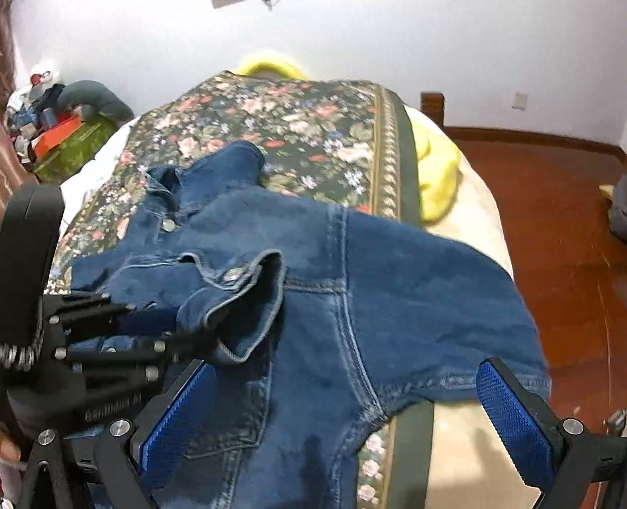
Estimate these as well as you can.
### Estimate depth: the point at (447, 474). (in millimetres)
155 mm

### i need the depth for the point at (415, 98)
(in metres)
1.333 m

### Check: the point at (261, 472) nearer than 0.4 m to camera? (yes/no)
yes

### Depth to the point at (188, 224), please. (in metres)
0.386 m

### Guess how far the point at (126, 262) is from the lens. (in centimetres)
33.0 cm

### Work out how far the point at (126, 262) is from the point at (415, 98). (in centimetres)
146.5 cm

